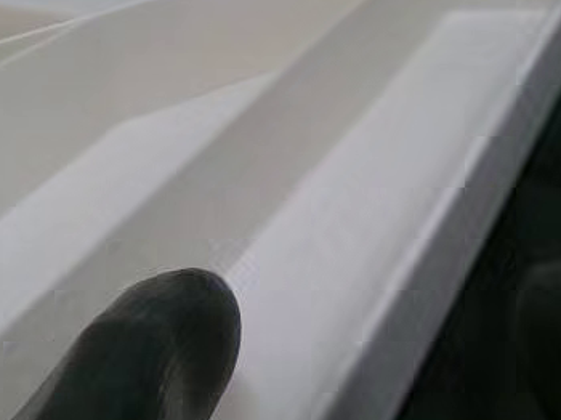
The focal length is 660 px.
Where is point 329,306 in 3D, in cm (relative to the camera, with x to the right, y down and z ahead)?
(1.1, 2.1, 14.2)

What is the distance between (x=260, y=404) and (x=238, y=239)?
49 millimetres

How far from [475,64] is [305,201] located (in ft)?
0.305

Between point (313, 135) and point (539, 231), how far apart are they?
66 millimetres

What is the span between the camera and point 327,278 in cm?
15.0

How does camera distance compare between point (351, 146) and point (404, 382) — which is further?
point (351, 146)

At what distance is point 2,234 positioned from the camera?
16.5 centimetres

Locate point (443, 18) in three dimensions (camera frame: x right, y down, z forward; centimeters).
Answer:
(6.0, -7.0, 24.3)

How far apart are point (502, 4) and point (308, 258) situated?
14.9 cm

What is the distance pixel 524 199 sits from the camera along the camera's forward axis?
7.02 inches

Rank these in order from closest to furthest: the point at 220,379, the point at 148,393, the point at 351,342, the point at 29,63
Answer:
1. the point at 148,393
2. the point at 220,379
3. the point at 351,342
4. the point at 29,63

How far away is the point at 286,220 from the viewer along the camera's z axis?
6.63 inches

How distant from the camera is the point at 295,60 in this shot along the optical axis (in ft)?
0.604

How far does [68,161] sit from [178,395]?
129 millimetres

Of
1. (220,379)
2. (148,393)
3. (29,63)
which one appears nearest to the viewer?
(148,393)

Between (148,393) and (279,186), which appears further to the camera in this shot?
(279,186)

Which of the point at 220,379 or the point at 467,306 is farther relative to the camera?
the point at 467,306

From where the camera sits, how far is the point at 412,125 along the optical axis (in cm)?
19.9

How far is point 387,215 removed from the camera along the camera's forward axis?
0.167 metres

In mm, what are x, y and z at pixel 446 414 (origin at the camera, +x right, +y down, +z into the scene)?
(33, 41, 125)

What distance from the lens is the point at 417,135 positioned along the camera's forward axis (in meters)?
0.194

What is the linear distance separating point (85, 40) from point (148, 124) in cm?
2.9

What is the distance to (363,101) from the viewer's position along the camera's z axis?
203 mm
